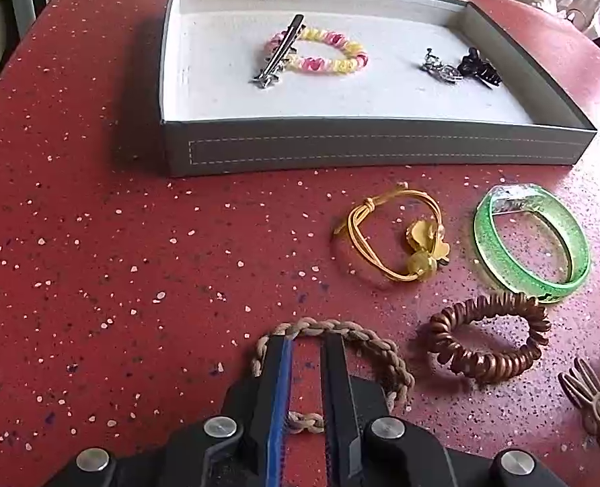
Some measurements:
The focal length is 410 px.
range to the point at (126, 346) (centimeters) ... 15.5
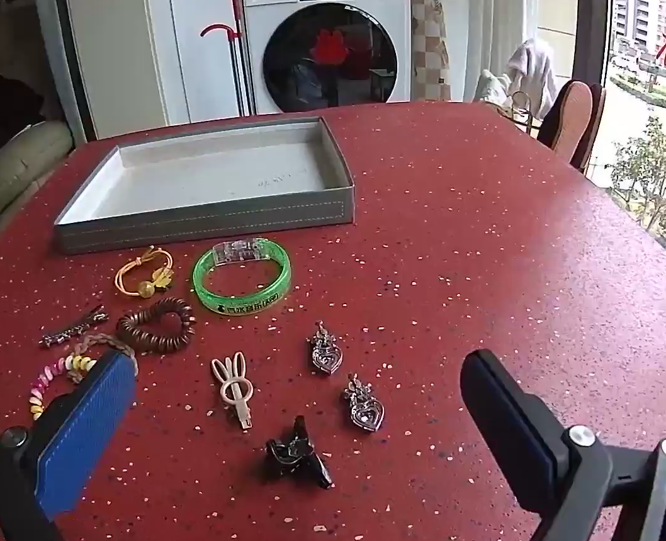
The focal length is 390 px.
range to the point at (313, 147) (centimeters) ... 48.5
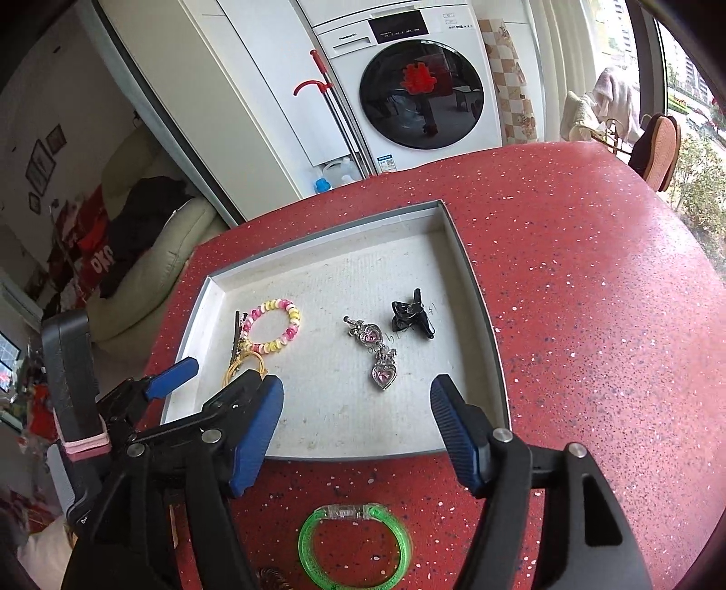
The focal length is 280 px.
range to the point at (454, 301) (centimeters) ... 21.1
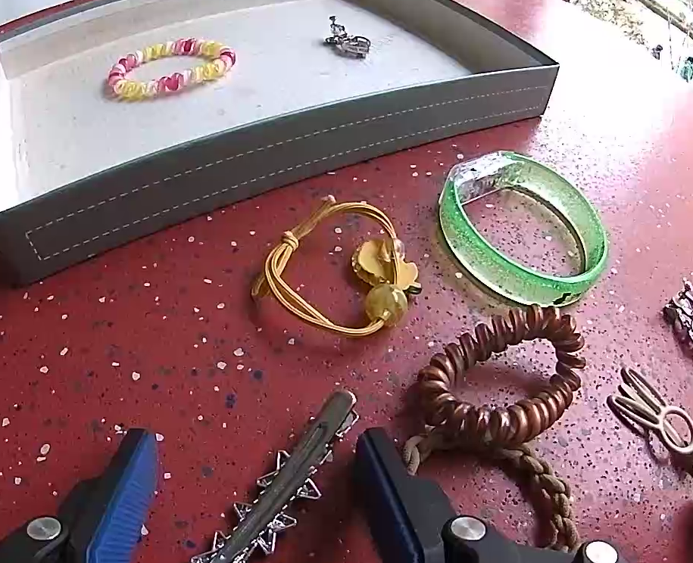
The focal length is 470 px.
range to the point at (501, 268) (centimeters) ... 16.1
